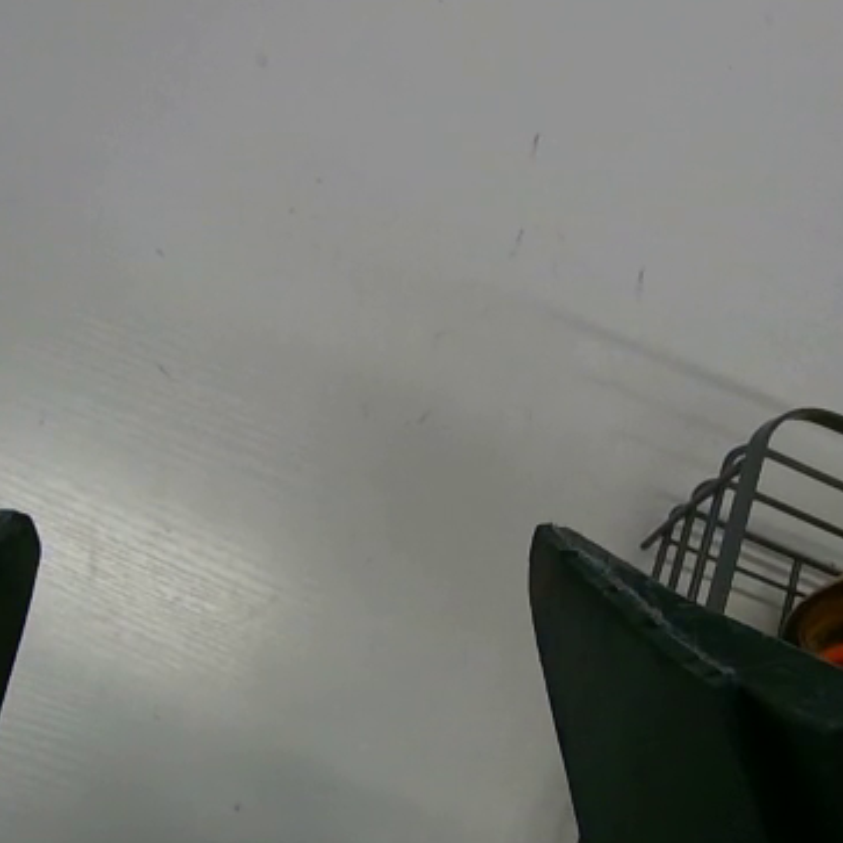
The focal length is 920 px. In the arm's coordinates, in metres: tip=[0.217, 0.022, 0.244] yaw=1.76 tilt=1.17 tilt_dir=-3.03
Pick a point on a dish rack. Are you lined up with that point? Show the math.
Dish rack: pixel (820, 493)
Spot straight below the gripper: (204, 637)
Error right in the image ≈ 0.287 m
Error up in the image ≈ 0.069 m
Image right, in the arm's axes = (cos(yaw), sin(yaw)) = (cos(1.76), sin(1.76)) = (-0.188, 0.982)
Image up, in the arm's axes = (-sin(yaw), cos(yaw)) = (-0.982, -0.188)
Move = error right * image right + error up * image up = 0.287 * (-0.188, 0.982) + 0.069 * (-0.982, -0.188) = (-0.122, 0.269) m
Target = tip + move = (0.217, 0.022) + (-0.122, 0.269) = (0.095, 0.291) m
Length of the move = sqrt((-0.122)^2 + 0.269^2) = 0.295 m
Lined up (within 0.02 m)? 0.295 >= 0.02, so no
